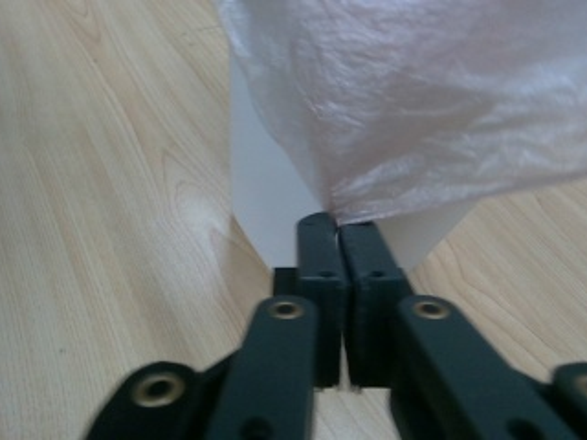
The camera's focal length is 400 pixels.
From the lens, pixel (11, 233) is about 22 cm away.
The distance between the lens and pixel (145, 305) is 21 cm.
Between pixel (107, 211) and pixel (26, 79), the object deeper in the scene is pixel (26, 79).
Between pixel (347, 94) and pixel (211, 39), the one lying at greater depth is pixel (211, 39).
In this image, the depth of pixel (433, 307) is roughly 7 cm.
